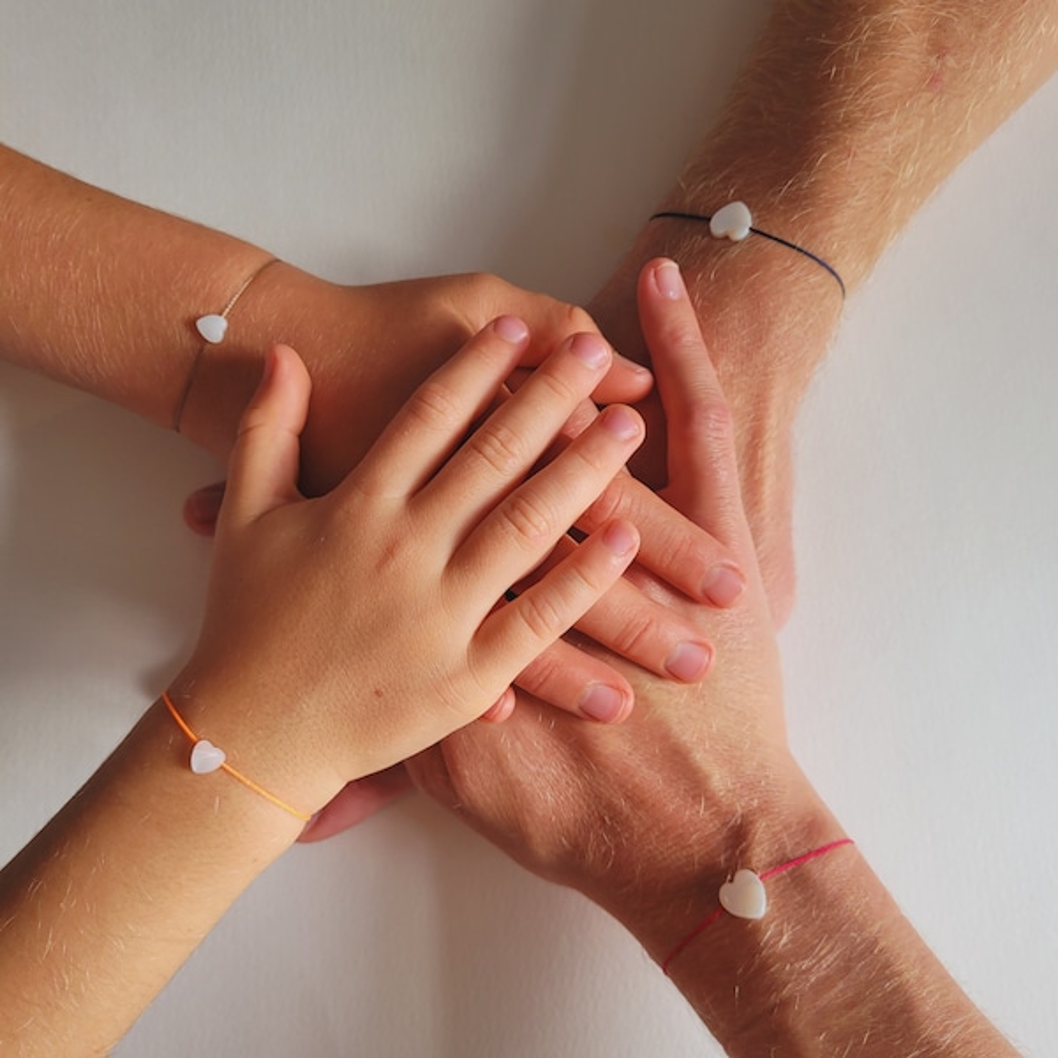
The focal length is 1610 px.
Query: The bracelet seen at (x=746, y=896) — real length? Reply in plain English.
Result: around 5.9 cm
Query: Distance between the bracelet seen at (x=746, y=896) and the orange cord bracelet seen at (x=217, y=760) please
Reply in plain English.
Result: Roughly 14.2 cm.
Query: Work out how long the orange cord bracelet seen at (x=217, y=760) is. Reply in plain English.
Result: It's about 4.6 cm long.
Query: Of the orange cord bracelet seen at (x=217, y=760) and the black cord bracelet seen at (x=741, y=228), which is a longer way from the camera? Reply in plain English.
Result: That's the black cord bracelet.
